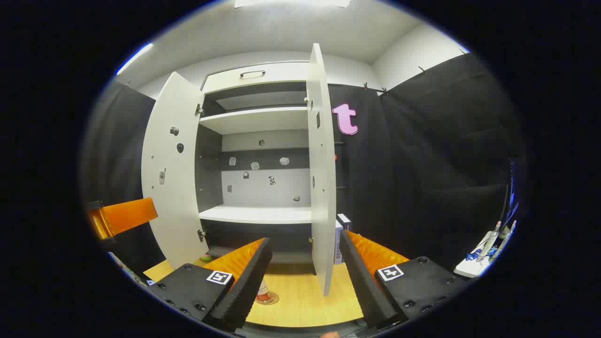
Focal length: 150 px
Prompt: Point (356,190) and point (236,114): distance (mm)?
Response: 889 mm

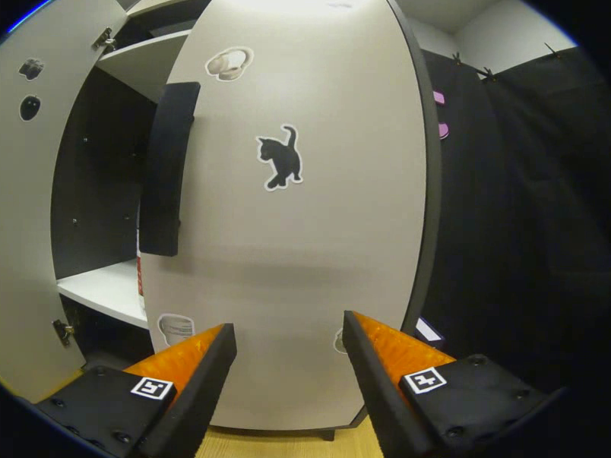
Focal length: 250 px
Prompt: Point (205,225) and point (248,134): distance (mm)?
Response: 84 mm

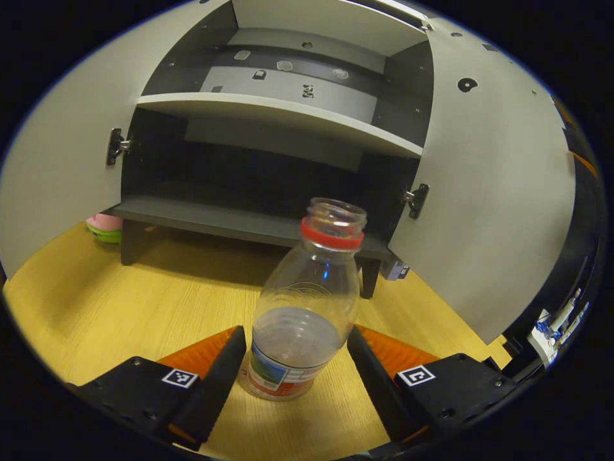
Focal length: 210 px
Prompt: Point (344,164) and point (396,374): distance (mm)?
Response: 501 mm

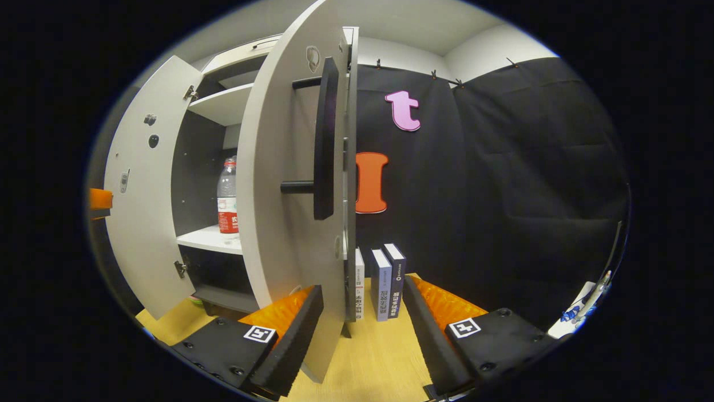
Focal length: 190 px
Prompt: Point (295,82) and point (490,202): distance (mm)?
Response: 952 mm

